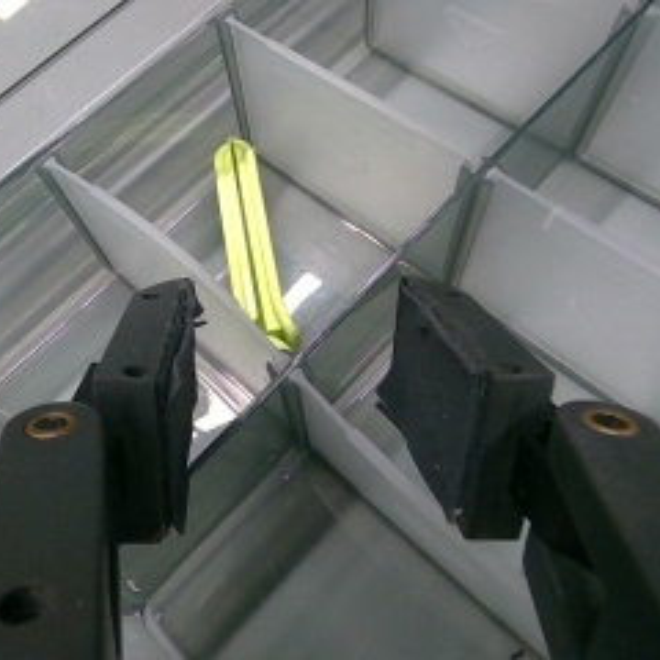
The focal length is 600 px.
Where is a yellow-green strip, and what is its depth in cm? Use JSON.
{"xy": [251, 240], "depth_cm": 12.8}
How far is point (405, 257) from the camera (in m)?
0.09
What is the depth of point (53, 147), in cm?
11.3
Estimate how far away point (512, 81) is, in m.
0.14
